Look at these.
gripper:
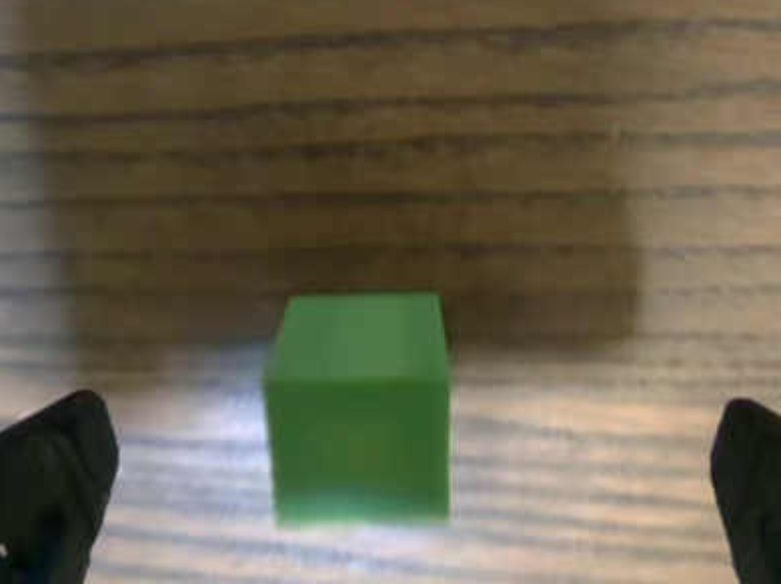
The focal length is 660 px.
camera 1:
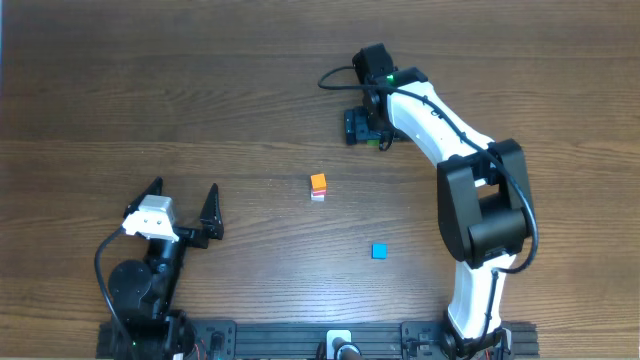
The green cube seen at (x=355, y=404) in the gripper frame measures 2.6 cm across.
